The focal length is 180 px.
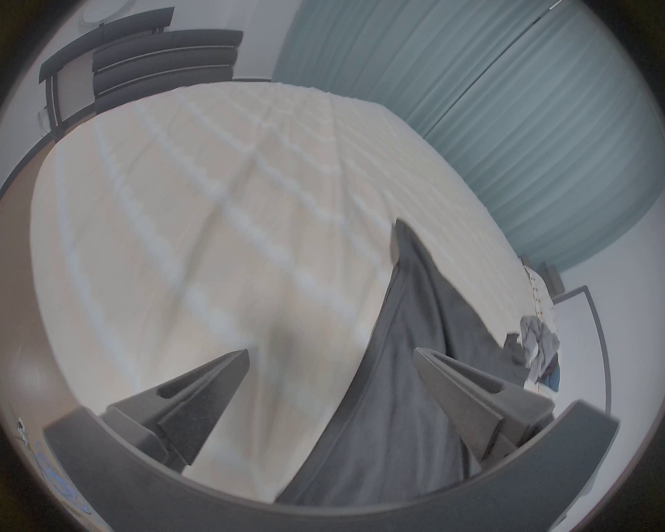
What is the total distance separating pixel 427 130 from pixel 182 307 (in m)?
1.555

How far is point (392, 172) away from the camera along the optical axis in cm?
34.6

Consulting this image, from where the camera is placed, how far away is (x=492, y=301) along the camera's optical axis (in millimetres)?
340

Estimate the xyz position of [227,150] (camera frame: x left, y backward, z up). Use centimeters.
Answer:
(13.0, -18.0, 14.4)

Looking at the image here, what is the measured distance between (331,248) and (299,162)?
13.9 cm

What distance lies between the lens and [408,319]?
178mm

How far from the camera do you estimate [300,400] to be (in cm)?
11.3

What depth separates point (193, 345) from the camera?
99 mm

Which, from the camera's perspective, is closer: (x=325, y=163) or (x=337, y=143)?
(x=325, y=163)

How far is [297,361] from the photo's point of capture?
0.409 ft

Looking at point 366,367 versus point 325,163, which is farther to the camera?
point 325,163

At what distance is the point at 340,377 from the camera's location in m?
0.132

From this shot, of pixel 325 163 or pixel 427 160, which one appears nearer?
pixel 325 163

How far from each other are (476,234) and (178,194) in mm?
692

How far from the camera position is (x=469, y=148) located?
3.016 feet

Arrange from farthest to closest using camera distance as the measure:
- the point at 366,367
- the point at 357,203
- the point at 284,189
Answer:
the point at 357,203
the point at 284,189
the point at 366,367

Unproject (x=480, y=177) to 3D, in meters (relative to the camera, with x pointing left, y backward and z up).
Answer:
(-1.087, -0.993, 0.644)

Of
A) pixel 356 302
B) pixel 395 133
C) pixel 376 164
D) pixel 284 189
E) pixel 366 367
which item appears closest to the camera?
pixel 366 367

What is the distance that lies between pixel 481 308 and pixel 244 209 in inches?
17.11

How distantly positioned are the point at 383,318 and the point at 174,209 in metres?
0.220

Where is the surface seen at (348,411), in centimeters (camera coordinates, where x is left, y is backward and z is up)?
(-1.3, -11.5, -11.3)

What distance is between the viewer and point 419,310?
0.624ft

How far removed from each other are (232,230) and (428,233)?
1.010ft
